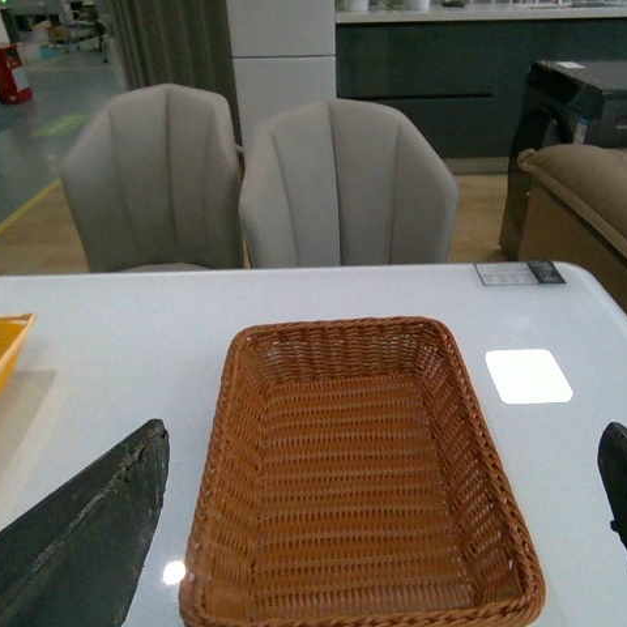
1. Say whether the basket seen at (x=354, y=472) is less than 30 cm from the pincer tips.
No.
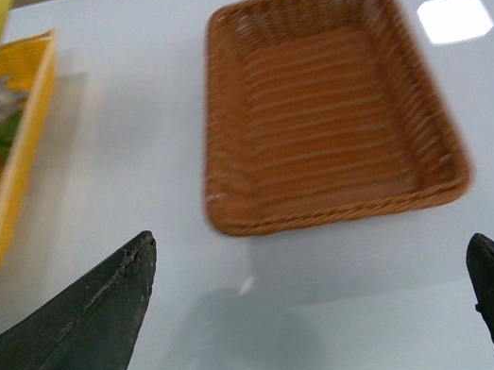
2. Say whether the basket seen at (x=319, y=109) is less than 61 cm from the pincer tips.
Yes.
